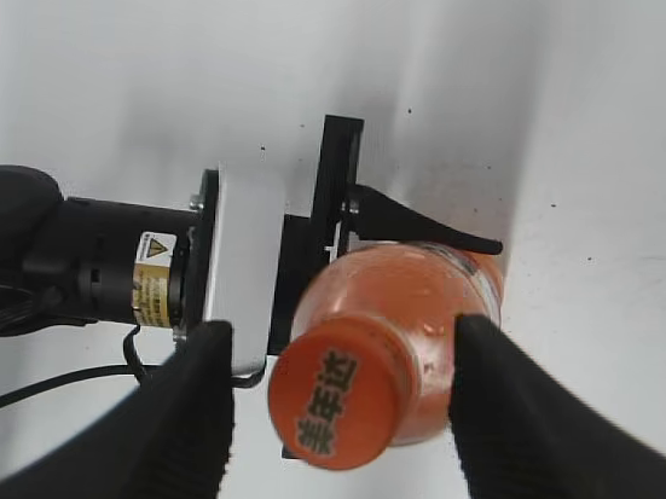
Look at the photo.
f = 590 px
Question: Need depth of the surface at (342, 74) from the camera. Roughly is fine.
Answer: 36cm from the camera.

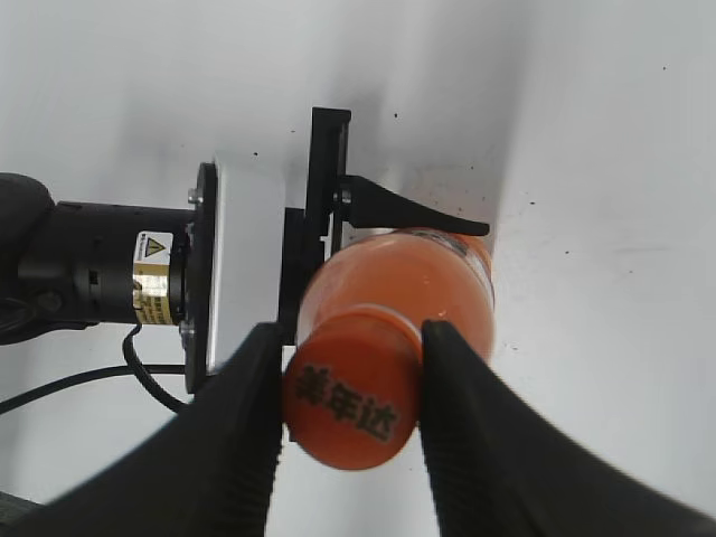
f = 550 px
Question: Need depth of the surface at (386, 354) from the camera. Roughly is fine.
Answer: 10cm from the camera.

